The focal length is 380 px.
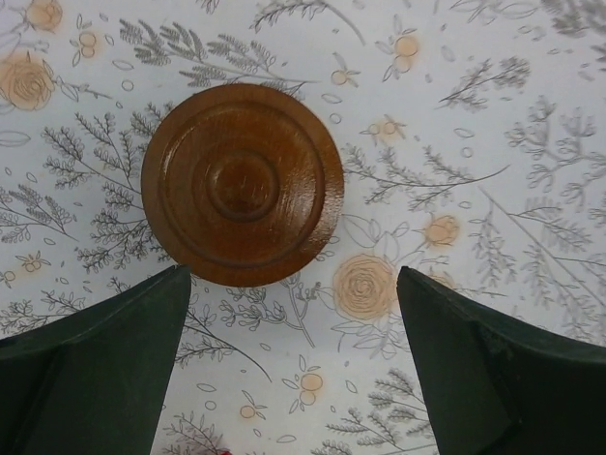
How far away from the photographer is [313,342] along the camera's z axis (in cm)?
22.4

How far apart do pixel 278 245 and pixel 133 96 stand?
11.6 cm

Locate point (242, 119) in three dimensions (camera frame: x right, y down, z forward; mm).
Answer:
(-32, -57, 202)

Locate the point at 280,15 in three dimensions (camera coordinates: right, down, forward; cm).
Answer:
(-1.2, -11.7, 21.0)

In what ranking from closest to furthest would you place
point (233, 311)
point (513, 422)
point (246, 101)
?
point (513, 422) → point (246, 101) → point (233, 311)

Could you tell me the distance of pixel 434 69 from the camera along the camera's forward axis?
21.7 cm

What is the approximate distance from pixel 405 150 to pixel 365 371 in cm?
13.2

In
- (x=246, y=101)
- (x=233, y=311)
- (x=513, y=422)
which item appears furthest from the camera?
(x=233, y=311)

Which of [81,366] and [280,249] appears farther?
[280,249]

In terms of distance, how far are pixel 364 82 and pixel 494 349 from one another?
174 millimetres

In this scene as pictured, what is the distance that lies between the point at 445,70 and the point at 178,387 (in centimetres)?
24.1

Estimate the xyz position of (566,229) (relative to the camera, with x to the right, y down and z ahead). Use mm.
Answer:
(159, 1, 228)

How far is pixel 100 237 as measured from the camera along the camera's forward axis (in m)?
0.21

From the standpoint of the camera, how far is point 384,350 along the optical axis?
227 mm

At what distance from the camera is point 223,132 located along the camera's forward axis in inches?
7.96

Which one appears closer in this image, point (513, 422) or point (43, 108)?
point (513, 422)

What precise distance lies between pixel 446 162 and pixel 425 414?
0.503ft

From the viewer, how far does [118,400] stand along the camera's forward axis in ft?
0.29

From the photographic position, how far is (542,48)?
21.9cm

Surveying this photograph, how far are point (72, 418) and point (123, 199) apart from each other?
0.528 feet

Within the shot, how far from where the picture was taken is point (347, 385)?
22.7cm

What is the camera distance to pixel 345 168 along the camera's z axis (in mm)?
218

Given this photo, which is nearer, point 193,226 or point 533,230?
point 193,226
